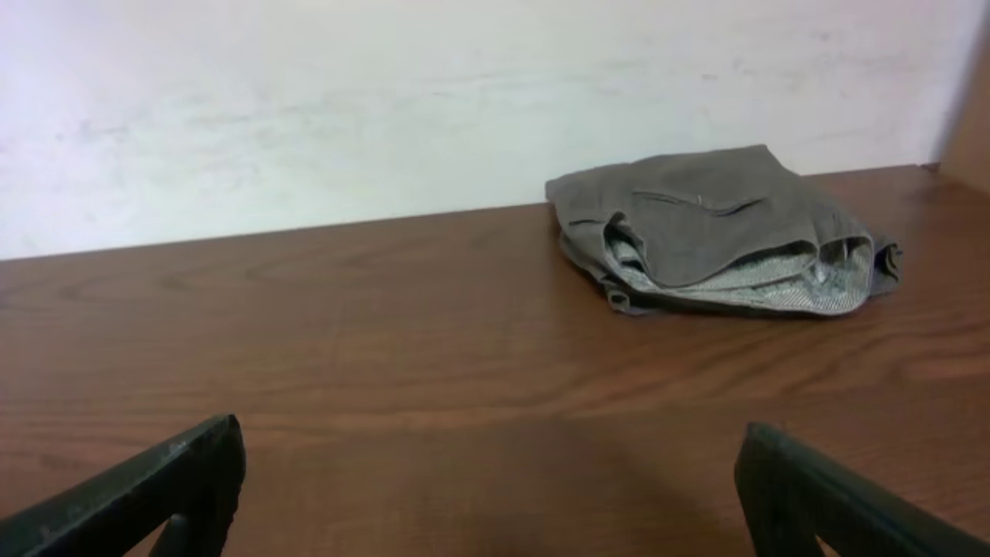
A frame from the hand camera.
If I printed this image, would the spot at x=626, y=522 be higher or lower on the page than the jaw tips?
Lower.

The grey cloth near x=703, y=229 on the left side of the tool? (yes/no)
No.

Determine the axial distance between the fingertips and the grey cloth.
0.34m.

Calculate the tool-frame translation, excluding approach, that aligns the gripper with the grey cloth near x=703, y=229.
0.18m right and 0.07m down.

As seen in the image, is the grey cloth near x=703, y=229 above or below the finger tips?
Above.

